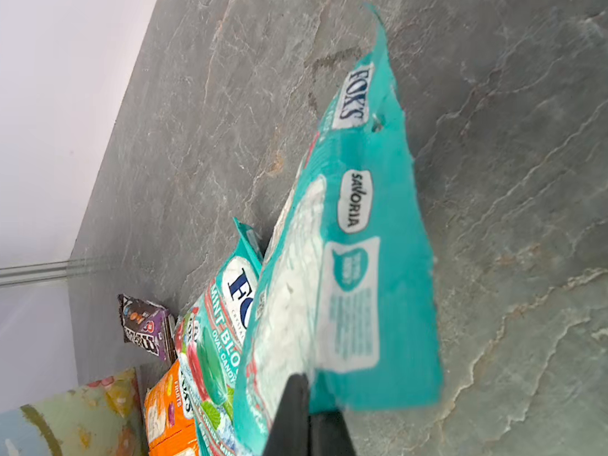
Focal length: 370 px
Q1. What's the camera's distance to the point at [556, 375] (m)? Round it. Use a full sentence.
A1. The z-distance from the camera to the point at [556, 375] is 0.15m.

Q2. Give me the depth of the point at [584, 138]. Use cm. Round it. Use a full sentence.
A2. From where the picture was taken, the point at [584, 138] is about 14cm away.

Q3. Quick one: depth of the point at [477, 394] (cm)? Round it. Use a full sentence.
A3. The point at [477, 394] has a depth from the camera of 18cm.

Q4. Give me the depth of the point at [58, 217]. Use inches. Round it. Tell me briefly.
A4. Measured from the camera, the point at [58, 217] is 31in away.

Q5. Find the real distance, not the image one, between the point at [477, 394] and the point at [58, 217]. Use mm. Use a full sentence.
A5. distance from the point at [477, 394] to the point at [58, 217] is roughly 847mm

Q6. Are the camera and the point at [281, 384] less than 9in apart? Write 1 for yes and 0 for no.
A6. 1

